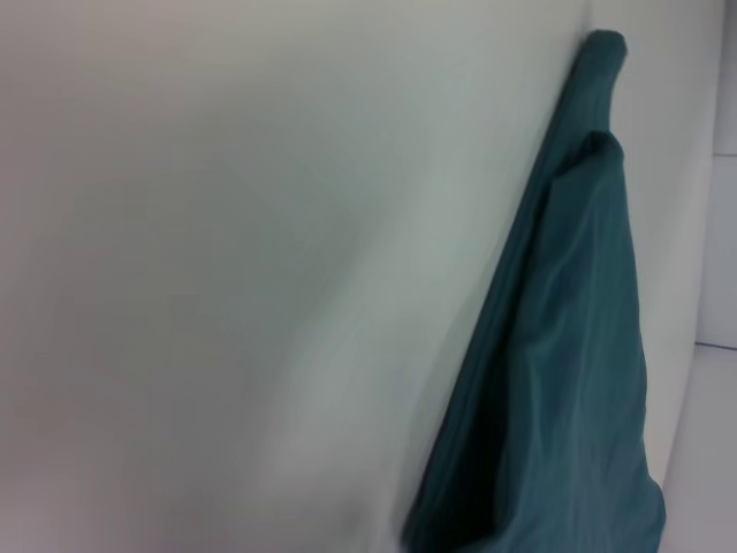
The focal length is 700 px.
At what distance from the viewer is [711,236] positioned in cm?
106.7

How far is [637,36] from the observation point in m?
0.415

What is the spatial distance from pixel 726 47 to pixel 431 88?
0.864 m

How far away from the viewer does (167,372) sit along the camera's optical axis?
0.364 ft

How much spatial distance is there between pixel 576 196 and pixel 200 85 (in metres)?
0.188

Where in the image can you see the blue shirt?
[576, 403]

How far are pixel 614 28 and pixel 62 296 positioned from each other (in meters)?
0.342

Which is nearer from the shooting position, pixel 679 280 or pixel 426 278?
pixel 426 278

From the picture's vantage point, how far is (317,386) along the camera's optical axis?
0.151m

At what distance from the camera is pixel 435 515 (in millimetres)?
214

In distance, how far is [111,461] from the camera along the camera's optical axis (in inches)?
4.06

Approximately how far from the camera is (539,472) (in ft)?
0.738

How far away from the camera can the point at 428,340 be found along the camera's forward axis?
0.203 meters

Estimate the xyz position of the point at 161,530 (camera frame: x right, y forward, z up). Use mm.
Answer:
(-32, 114, -40)

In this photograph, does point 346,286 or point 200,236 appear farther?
point 346,286

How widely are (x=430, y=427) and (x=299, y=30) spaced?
0.415 ft

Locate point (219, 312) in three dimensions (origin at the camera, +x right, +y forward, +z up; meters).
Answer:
(-0.024, 0.120, -0.005)
